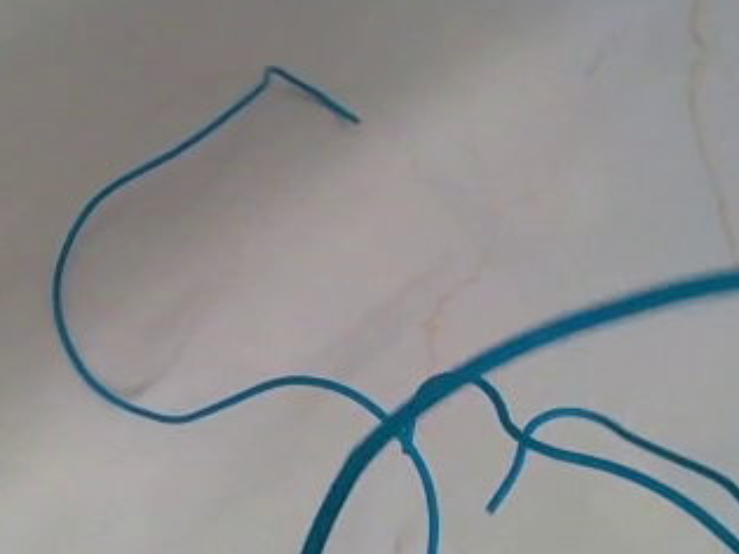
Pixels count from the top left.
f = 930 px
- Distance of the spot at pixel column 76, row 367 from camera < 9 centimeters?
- no
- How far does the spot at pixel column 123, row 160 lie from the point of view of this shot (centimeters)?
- Estimated at 23.9 centimeters.
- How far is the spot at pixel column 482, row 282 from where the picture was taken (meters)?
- Its depth is about 0.264 meters.
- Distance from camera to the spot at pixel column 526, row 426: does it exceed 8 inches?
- yes
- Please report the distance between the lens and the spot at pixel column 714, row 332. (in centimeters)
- About 28.4 centimeters from the camera.
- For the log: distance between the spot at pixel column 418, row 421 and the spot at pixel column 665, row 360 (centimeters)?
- 7.9 centimeters
